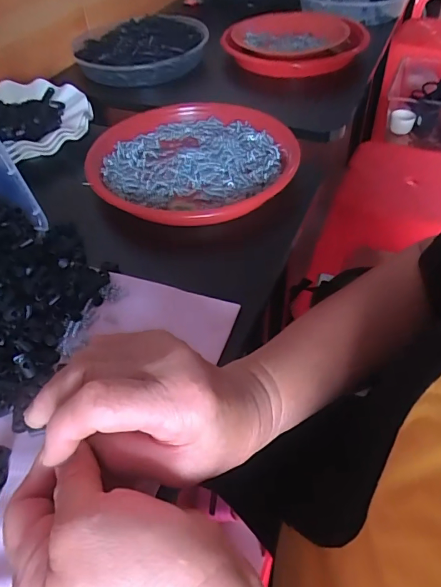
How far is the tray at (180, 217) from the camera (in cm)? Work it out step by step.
Opposite edges: (84, 161), (300, 161)
Actual size ≈ 25.0 cm
Size in the image = 300 - 84 = 216 px
Focal length ≈ 440 px
Distance = focal length × actual size / size in the image = 440 × 25.0 / 216 = 50.9 cm
